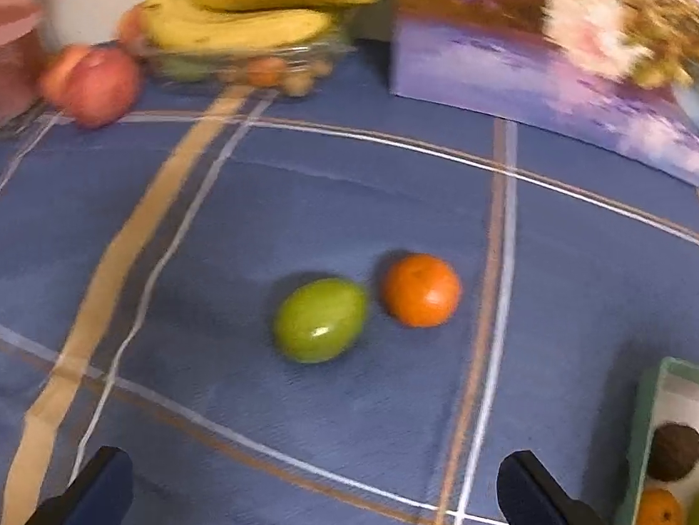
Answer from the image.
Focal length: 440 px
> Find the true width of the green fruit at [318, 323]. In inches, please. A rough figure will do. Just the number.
2
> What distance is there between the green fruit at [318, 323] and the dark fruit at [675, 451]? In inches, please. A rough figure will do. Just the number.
8
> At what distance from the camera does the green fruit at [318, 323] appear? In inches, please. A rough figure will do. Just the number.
8
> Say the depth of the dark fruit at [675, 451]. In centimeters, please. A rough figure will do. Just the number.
16
